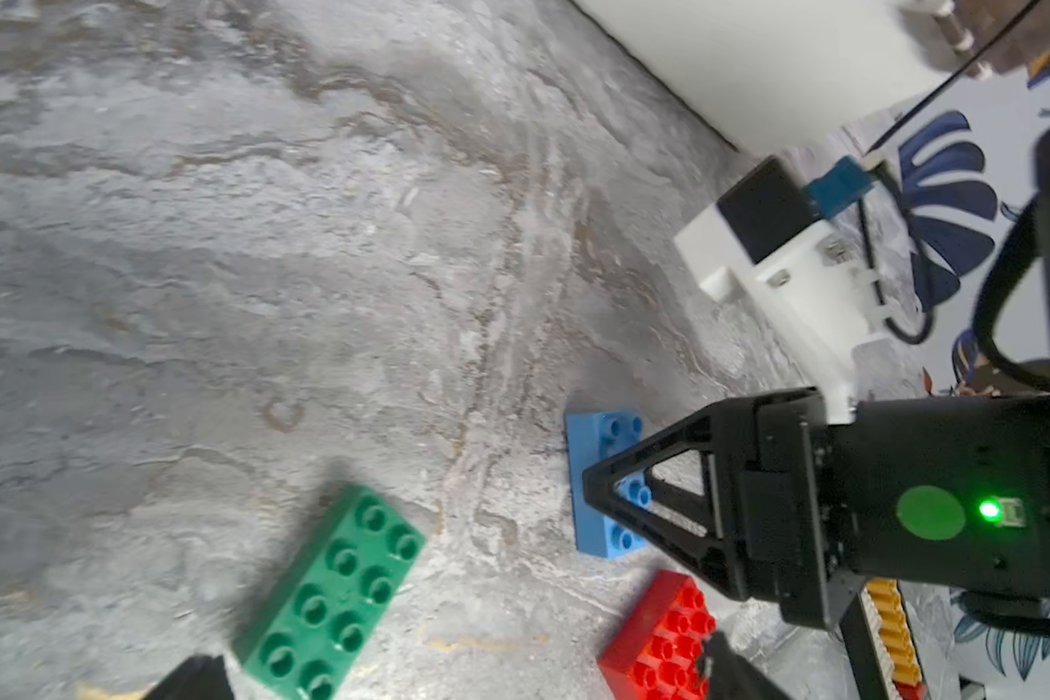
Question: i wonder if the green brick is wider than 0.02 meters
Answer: yes

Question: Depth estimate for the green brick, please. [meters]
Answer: 0.179 meters

